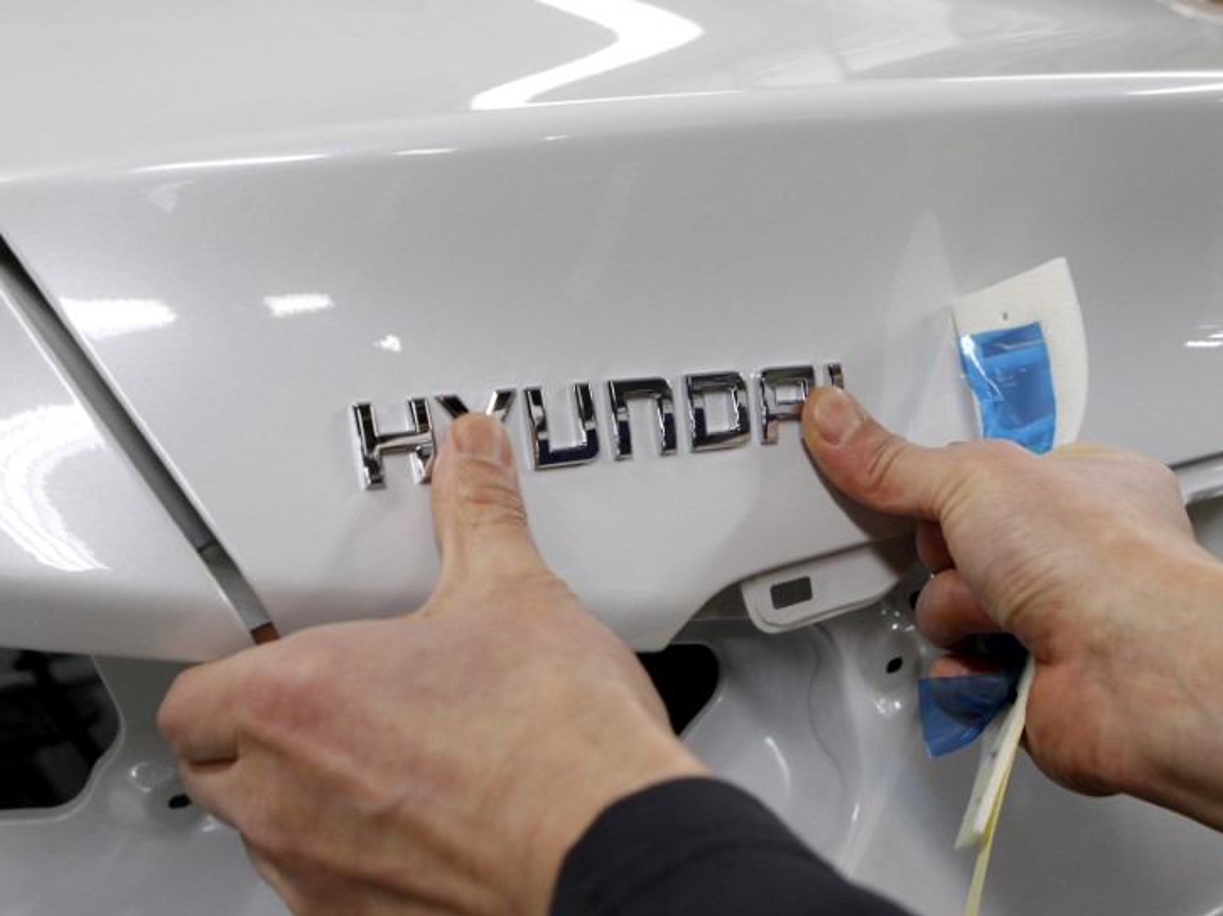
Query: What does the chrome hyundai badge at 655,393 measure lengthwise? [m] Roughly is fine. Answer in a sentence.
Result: The estimate for the length of the chrome hyundai badge at 655,393 is 0.15m.
